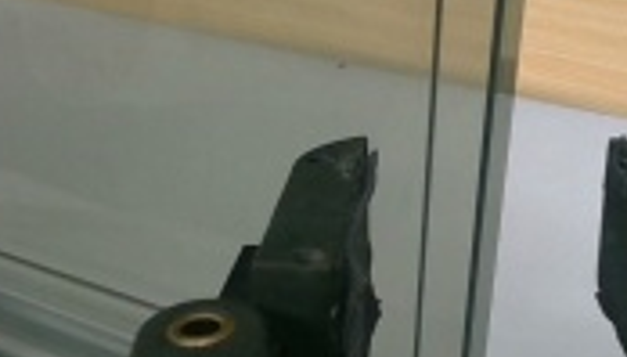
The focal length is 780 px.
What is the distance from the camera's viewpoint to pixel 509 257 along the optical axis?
0.707ft

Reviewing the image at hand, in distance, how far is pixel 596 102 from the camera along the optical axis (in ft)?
0.880

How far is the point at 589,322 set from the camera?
198 mm

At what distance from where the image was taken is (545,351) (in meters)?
0.197

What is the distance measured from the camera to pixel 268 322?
0.073 meters

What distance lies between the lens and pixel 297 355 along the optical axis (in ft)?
0.240

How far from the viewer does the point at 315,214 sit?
8.2 cm

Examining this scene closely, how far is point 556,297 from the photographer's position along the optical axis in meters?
0.205
